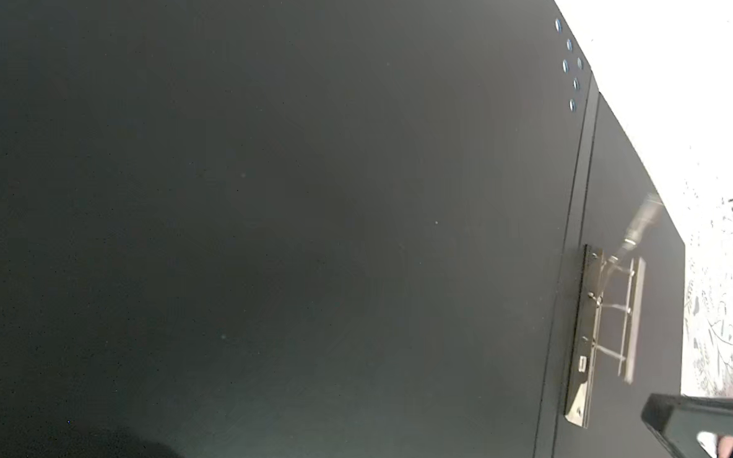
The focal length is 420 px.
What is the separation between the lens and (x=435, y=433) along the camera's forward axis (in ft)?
0.475

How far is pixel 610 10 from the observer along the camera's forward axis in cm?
29.3

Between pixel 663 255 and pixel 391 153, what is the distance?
0.322 m

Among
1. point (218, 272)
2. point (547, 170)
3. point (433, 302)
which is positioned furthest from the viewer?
point (547, 170)

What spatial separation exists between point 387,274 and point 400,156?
0.039 metres

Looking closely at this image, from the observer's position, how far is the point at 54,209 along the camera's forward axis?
8.8 centimetres

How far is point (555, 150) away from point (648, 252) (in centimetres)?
16.2

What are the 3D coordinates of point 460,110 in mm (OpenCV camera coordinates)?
(40, -45, 173)

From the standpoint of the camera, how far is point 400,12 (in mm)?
156

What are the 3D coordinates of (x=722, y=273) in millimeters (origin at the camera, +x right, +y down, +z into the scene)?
(492, 58, 519)

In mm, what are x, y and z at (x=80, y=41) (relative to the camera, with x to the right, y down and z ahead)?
(-58, -35, 95)

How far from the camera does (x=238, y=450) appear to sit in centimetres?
10.3

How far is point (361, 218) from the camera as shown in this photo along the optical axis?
0.134m

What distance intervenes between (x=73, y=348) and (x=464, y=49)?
6.43 inches

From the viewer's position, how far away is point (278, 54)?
0.123 metres

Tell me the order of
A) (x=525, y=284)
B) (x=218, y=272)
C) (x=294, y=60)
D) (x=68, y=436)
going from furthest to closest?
(x=525, y=284) > (x=294, y=60) > (x=218, y=272) > (x=68, y=436)

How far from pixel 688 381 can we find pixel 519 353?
1.051 ft

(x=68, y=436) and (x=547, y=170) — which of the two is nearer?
(x=68, y=436)

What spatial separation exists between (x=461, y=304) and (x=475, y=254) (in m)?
0.021

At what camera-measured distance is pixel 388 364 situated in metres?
0.134

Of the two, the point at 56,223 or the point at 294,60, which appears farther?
the point at 294,60

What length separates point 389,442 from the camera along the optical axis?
132 mm
